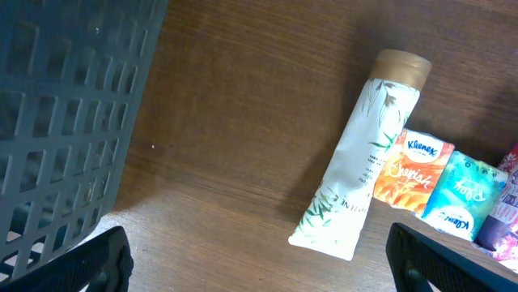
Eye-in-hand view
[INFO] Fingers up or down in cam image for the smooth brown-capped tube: up
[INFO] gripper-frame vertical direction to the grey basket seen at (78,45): up
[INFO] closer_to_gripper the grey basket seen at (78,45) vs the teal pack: the grey basket
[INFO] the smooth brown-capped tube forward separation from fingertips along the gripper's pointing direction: 17 centimeters
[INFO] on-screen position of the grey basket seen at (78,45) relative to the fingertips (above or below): above
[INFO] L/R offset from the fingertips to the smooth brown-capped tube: 13 centimeters right
